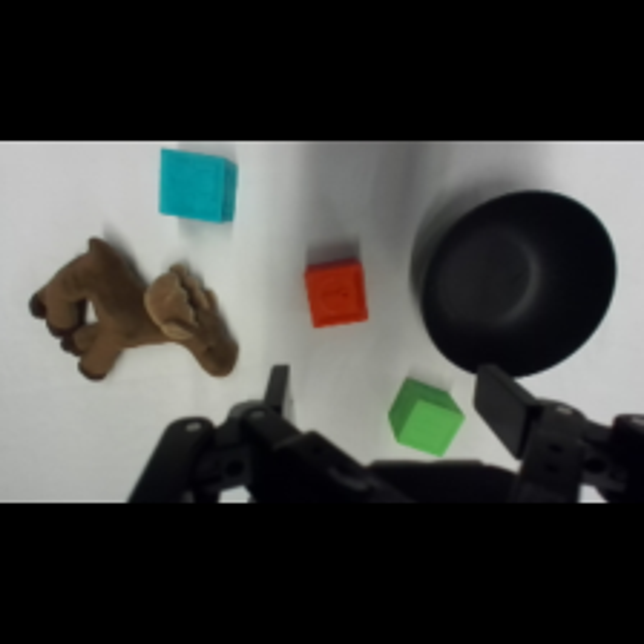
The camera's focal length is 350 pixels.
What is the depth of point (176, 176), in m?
0.315
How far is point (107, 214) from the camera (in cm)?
36.9
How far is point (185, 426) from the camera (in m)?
0.102
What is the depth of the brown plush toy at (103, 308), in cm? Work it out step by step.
Physical size ≈ 20.3 cm
Opposite edges: (33, 310), (217, 306)
Apparent size = sqrt((217 - 33)^2 + (310 - 306)^2) = 184 px
Depth = focal length * physical size / apparent size = 350 * 20.3 / 184 = 38.6 cm
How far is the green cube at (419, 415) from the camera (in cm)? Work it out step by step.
Physical size ≈ 7.5 cm
Opposite edges: (393, 402), (454, 433)
Apparent size = sqrt((454 - 393)^2 + (433 - 402)^2) = 68 px
Depth = focal length * physical size / apparent size = 350 * 7.5 / 68 = 38.6 cm
